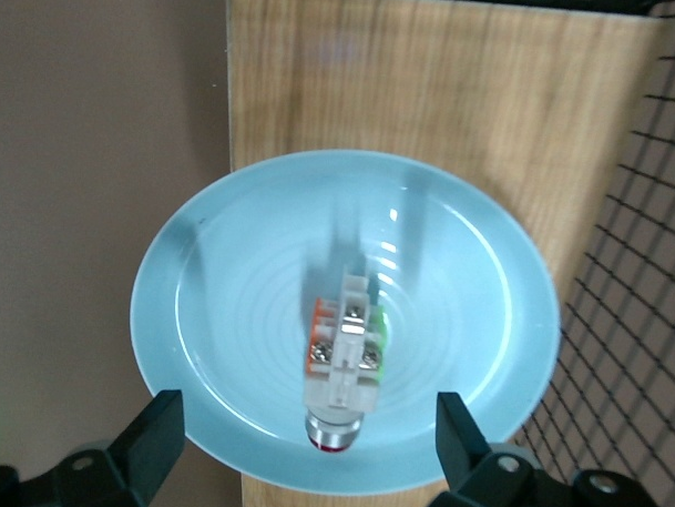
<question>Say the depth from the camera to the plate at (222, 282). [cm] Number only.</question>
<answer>19</answer>
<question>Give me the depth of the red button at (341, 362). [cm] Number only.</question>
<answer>18</answer>
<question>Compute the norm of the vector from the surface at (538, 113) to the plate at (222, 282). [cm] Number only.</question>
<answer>15</answer>
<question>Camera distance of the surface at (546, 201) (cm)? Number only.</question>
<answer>18</answer>
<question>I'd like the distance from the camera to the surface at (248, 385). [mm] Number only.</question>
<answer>219</answer>
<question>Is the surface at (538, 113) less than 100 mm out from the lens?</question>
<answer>No</answer>
